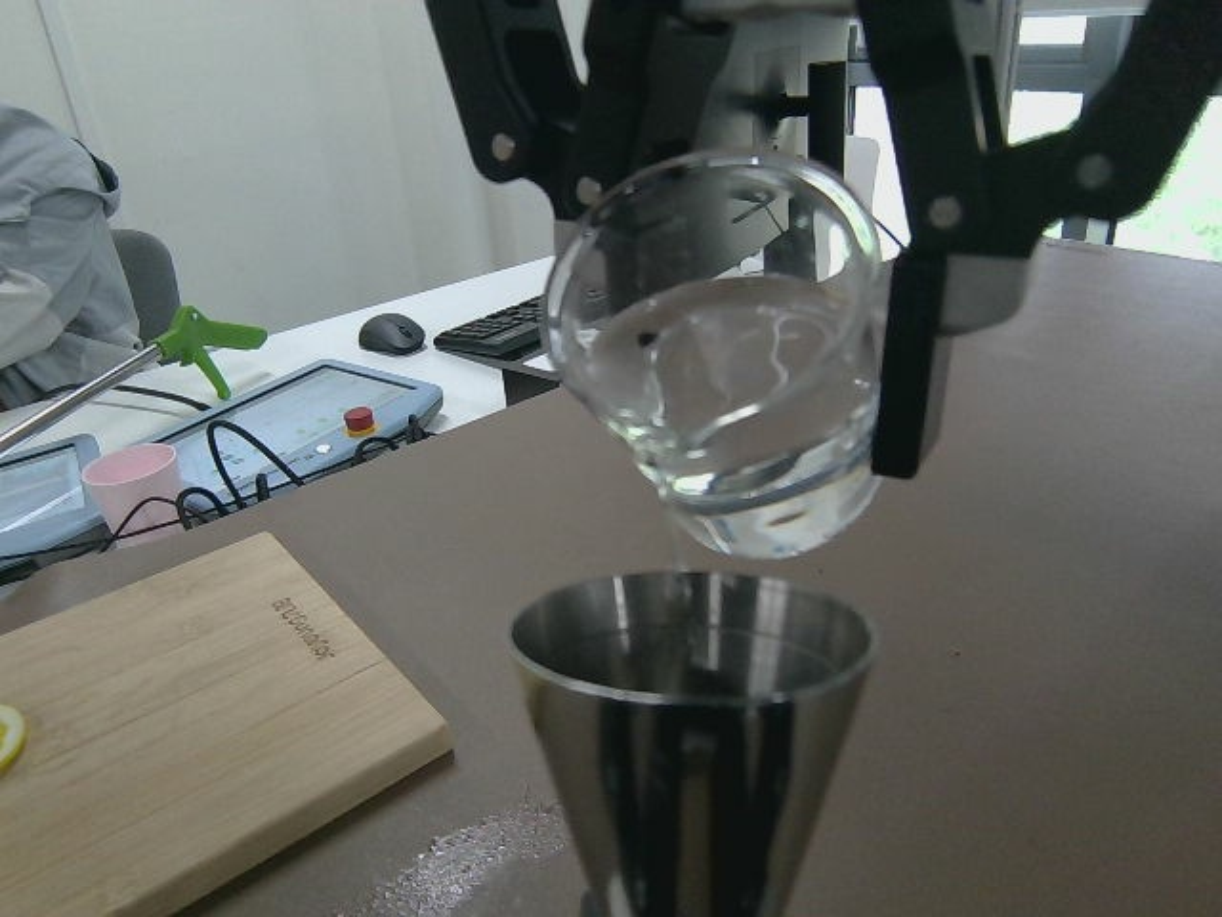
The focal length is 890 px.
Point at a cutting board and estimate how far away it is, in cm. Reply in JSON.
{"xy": [210, 707], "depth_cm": 43.7}
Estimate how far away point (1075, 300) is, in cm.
92.6
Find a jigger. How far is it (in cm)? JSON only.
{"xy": [728, 726], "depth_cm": 15.4}
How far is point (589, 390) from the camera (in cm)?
16.3
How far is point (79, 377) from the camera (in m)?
1.194
